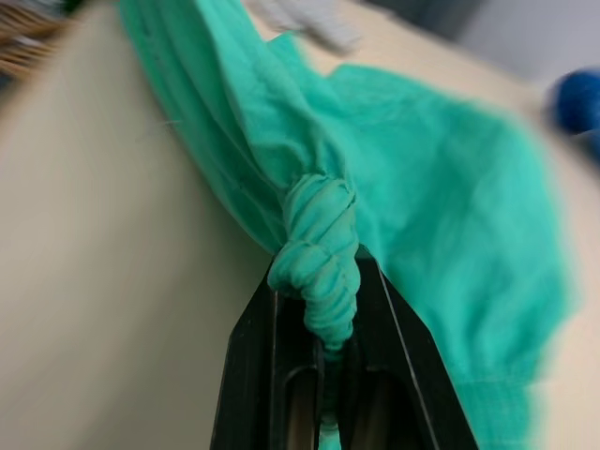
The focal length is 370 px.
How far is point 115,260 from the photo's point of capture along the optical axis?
0.14 m

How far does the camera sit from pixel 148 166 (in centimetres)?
17.8

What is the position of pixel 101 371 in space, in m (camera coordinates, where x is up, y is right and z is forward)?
(-0.048, -0.064, 0.116)

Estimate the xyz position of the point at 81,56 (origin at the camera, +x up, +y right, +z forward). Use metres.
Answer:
(0.098, -0.132, 0.218)

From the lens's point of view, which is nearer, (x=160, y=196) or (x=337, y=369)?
(x=337, y=369)

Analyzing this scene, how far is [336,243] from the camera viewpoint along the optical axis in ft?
0.22

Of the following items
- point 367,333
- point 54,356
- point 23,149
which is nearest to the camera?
point 367,333

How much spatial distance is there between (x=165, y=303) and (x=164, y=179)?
6.4cm

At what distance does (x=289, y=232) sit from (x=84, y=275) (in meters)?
0.10

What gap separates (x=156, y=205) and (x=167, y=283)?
40mm

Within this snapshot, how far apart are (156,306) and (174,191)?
0.06 meters

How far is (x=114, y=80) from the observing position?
0.21m

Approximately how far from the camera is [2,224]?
13.6cm

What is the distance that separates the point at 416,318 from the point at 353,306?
1.2 centimetres

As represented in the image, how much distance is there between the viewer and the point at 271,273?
64 millimetres

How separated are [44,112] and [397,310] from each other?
0.20 m

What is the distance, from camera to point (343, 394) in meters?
0.06

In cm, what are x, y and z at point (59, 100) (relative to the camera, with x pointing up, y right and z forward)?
(6.2, -12.5, 18.8)

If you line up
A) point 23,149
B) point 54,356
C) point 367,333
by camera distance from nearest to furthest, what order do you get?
point 367,333 < point 54,356 < point 23,149

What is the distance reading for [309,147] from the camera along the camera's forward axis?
0.09 metres

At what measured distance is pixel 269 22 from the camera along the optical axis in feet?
1.09

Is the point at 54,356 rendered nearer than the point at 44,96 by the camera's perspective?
Yes

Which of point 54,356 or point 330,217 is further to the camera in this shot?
point 54,356
